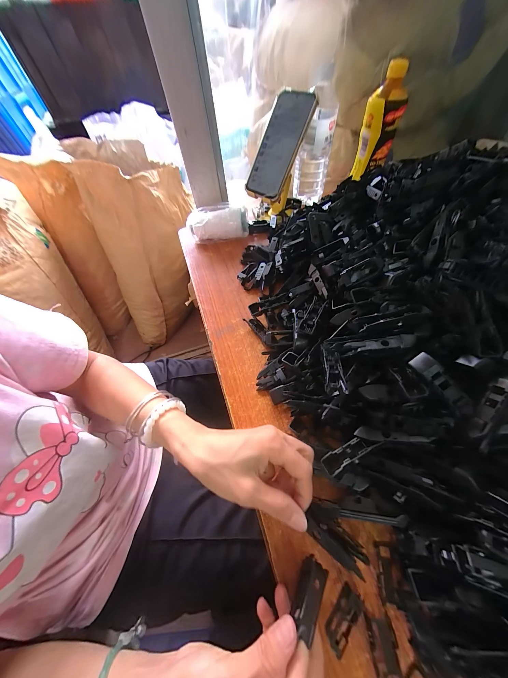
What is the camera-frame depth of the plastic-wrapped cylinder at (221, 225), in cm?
46.0
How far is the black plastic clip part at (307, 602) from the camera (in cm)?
17.9
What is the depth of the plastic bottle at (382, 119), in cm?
44.6
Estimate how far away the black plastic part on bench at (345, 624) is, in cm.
18.4
